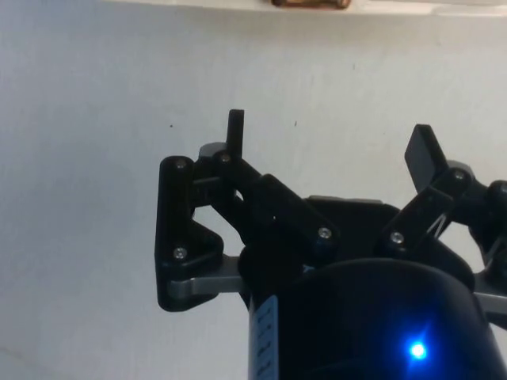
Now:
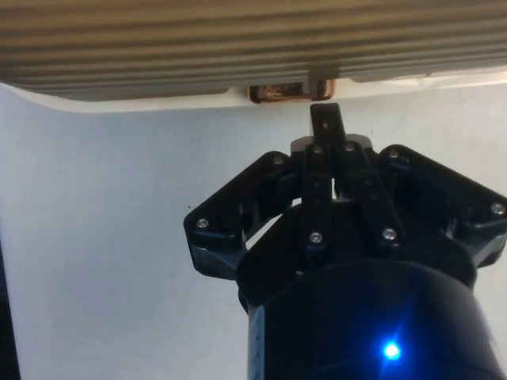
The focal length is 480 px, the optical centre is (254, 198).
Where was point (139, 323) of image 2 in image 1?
[109, 239]
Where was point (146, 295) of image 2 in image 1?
[119, 212]
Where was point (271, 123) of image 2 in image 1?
[261, 48]
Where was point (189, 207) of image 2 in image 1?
[172, 126]
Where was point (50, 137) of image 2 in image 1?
[34, 39]
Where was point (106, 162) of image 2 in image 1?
[91, 71]
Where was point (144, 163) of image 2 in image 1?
[131, 76]
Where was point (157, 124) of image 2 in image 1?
[148, 37]
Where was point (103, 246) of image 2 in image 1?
[80, 159]
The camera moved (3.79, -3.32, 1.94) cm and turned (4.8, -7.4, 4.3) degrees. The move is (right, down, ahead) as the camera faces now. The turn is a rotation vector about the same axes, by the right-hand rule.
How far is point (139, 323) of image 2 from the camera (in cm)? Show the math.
In image 1: (109, 239)
Lens distortion: small
Without the rotation = (109, 239) rotated by (-4.8, 7.4, -4.3) degrees = (178, 286)
Parallax in x = 178 - 139 = 39 px
Pixels from centre = 178 - 254 = -76 px
Depth = (focal length * move right - pixels from centre * move ahead) / parallax = (480 * 3.79 - (-76) * 1.94) / 39 = (1819.2 - (-147.44)) / 39 = 1966.64 / 39 = 50.4 cm
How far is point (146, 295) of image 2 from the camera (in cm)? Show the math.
In image 1: (119, 212)
Lens distortion: small
Without the rotation = (119, 212) rotated by (-4.8, 7.4, -4.3) degrees = (186, 259)
Parallax in x = 186 - 146 = 40 px
Pixels from centre = 186 - 254 = -68 px
Depth = (focal length * move right - pixels from centre * move ahead) / parallax = (480 * 3.79 - (-68) * 1.94) / 40 = (1819.2 - (-131.92)) / 40 = 1951.12 / 40 = 48.8 cm
